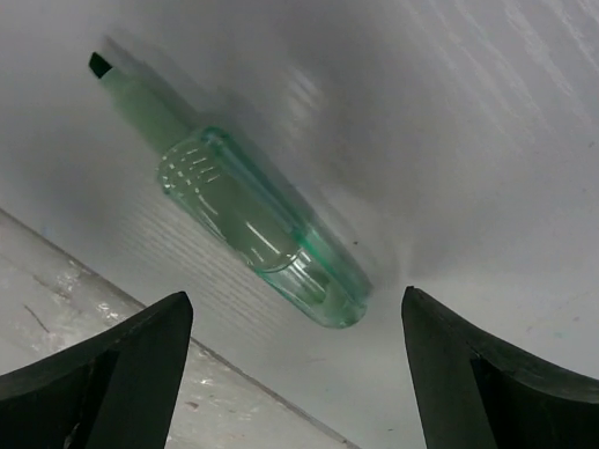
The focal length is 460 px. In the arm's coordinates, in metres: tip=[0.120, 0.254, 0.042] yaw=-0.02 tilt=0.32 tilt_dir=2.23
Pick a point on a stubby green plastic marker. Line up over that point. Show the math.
Stubby green plastic marker: at (208, 177)
Spot straight below the gripper: (302, 279)
Offset right in the picture ≈ -0.028 m
Offset up in the picture ≈ 0.037 m
Picture right, in the arm's axes = (cos(yaw), sin(yaw)) = (cos(-0.02), sin(-0.02)) = (1.000, -0.020)
Picture up, in the arm's axes = (-sin(yaw), cos(yaw)) = (0.020, 1.000)
Move = offset right × picture right + offset up × picture up = -0.028 × (1.000, -0.020) + 0.037 × (0.020, 1.000) = (-0.027, 0.038) m
New position = tip + move = (0.120, 0.254) + (-0.027, 0.038) = (0.093, 0.292) m
Distance to move = √((-0.027)² + 0.038²) = 0.047 m
Lined up already (within 0.02 m)? 0.047 ≥ 0.02, so no
